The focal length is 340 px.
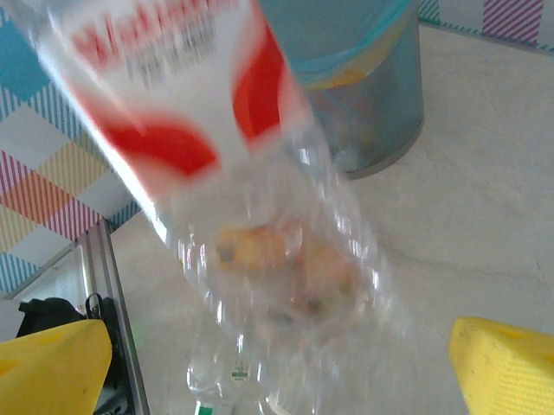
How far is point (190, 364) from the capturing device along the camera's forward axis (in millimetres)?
377

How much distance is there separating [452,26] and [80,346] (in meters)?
0.707

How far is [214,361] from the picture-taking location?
14.45 inches

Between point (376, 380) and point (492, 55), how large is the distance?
1.584 ft

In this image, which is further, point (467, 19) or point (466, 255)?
point (467, 19)

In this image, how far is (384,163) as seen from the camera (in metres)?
0.467

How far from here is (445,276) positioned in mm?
360

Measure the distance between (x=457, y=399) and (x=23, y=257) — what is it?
78.0 cm

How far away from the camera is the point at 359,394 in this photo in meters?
0.335

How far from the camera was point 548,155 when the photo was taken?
383mm

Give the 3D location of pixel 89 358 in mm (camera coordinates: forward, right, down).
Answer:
(85, -46, 38)

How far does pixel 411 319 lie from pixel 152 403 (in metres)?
0.335

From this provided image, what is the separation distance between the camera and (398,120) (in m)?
0.424

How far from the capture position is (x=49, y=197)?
0.644 metres

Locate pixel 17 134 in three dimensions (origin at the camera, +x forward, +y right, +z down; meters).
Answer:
(0.560, -0.424, -0.124)

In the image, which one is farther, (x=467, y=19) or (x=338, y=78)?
(x=467, y=19)

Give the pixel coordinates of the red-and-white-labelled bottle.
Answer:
(216, 156)

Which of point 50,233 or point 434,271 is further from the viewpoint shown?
point 50,233
